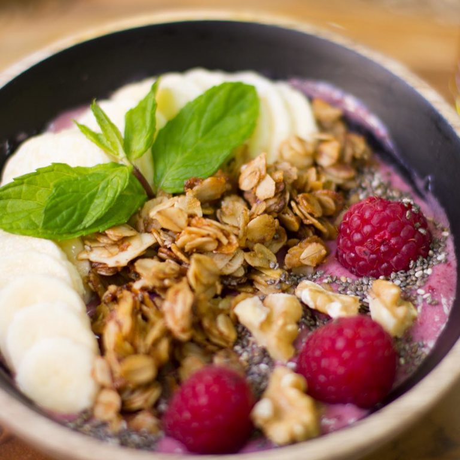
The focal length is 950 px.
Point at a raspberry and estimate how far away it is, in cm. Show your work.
Pixel: (348, 362)
Edges: (297, 365), (395, 360)
Size in the image = √((395 − 297)² + (365 − 360)²) = 98 px
Actual size ≈ 2.3 cm
Depth = focal length × actual size / size in the image = 950 × 2.3 / 98 = 22.3 cm
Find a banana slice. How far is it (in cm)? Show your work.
Pixel: (268, 117)
Edges: (257, 73), (276, 159)
Size in the image = √((276 − 257)² + (159 − 73)²) = 88 px
Actual size ≈ 2.7 cm
Depth = focal length × actual size / size in the image = 950 × 2.7 / 88 = 29.1 cm
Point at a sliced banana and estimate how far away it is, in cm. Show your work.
Pixel: (45, 327)
Edges: (7, 337), (88, 319)
Size in the image = √((88 − 7)² + (337 − 319)²) = 83 px
Actual size ≈ 2.0 cm
Depth = focal length × actual size / size in the image = 950 × 2.0 / 83 = 22.9 cm
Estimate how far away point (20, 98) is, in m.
0.298
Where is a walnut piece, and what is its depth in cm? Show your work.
Pixel: (286, 409)
Edges: (279, 366), (292, 442)
Size in the image = √((292 − 279)² + (442 − 366)²) = 77 px
Actual size ≈ 1.8 cm
Depth = focal length × actual size / size in the image = 950 × 1.8 / 77 = 22.2 cm
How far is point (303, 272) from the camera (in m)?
0.259
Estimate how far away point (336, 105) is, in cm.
31.6
